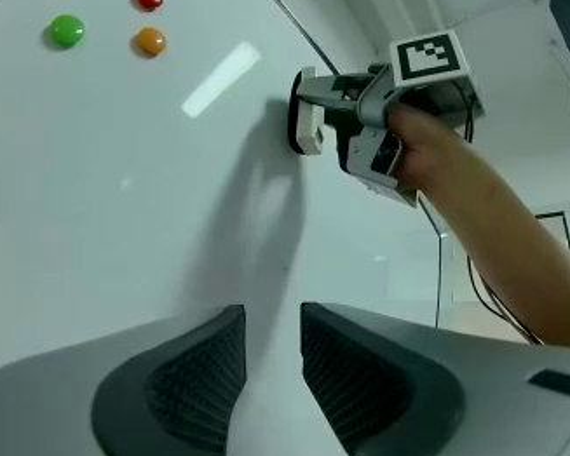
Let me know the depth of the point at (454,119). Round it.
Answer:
Around 23 cm.
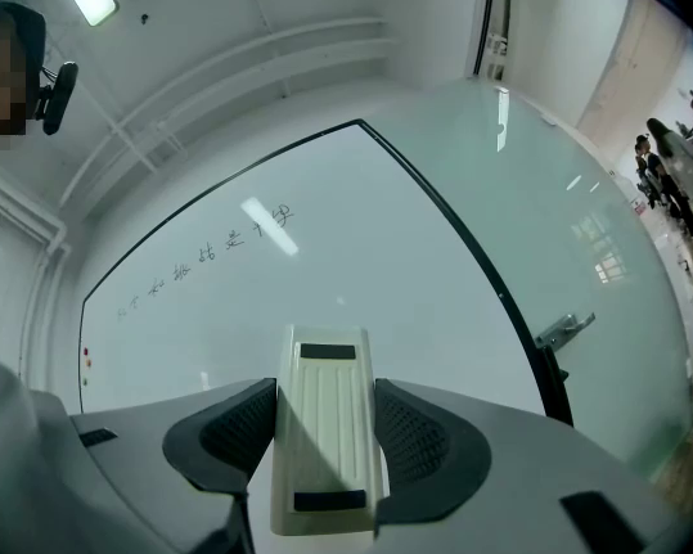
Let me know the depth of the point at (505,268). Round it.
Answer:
Around 44 cm.
